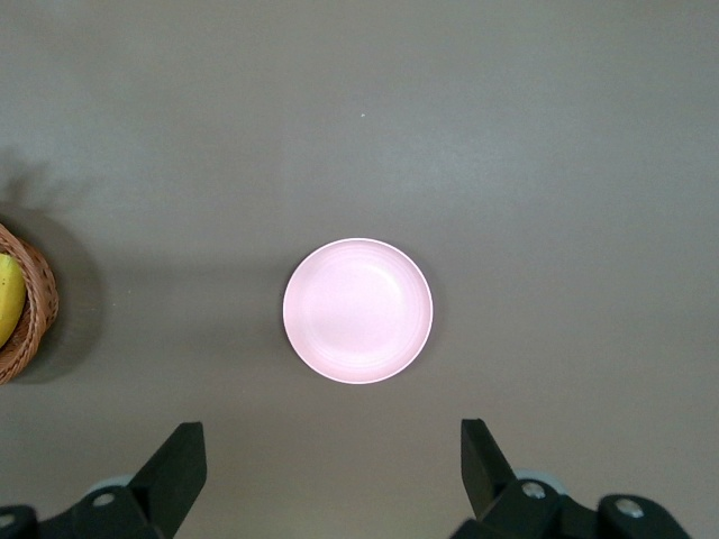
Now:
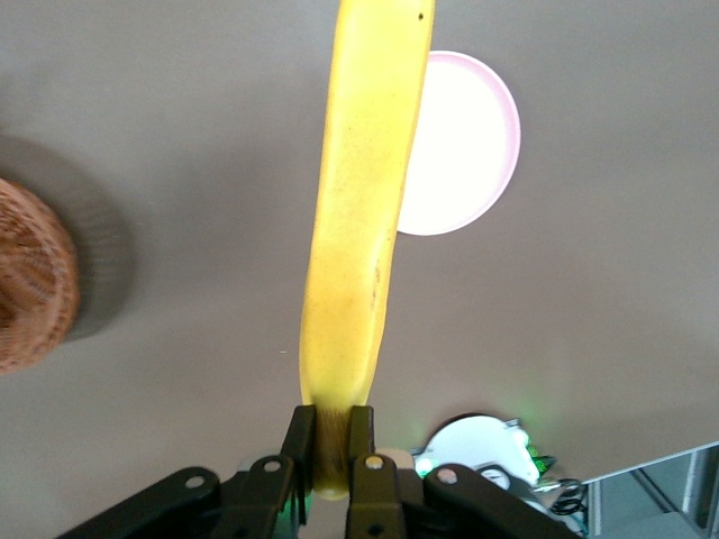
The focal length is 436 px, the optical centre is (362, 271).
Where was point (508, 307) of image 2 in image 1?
[407, 471]
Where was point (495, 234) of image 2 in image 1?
[405, 398]
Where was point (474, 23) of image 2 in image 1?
[411, 226]
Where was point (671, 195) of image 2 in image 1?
[574, 408]
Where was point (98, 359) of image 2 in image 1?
[36, 407]
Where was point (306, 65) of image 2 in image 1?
[275, 225]
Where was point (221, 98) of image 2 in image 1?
[207, 231]
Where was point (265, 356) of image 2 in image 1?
hidden
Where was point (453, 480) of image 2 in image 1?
on the gripper
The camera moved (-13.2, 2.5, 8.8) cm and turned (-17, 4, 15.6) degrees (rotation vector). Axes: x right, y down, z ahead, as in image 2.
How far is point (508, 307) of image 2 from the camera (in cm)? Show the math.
Same point in image 1: (407, 471)
Lens distortion: small
With the camera's turn undone = (407, 471) rotated by (17, -4, -15.6) degrees = (405, 317)
Disparity in x = 405 − 508 = -103 px
Pixels from centre = 405 − 362 = 43 px
Depth = (focal length × move right − pixels from centre × move ahead) ÷ disparity = (436 × (-13.2) − 43 × 8.8) ÷ (-103) = (-5755.2 − 378.4) ÷ (-103) = -6133.6 ÷ (-103) = 59.5 cm
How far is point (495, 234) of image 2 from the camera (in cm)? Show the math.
Same point in image 1: (405, 398)
Lens distortion: small
With the camera's turn undone = (405, 398) rotated by (17, -4, -15.6) degrees = (388, 255)
Disparity in x = 388 − 495 = -107 px
Pixels from centre = 388 − 362 = 26 px
Depth = (focal length × move right − pixels from centre × move ahead) ÷ disparity = (436 × (-13.2) − 26 × 8.8) ÷ (-107) = (-5755.2 − 228.8) ÷ (-107) = -5984 ÷ (-107) = 55.9 cm
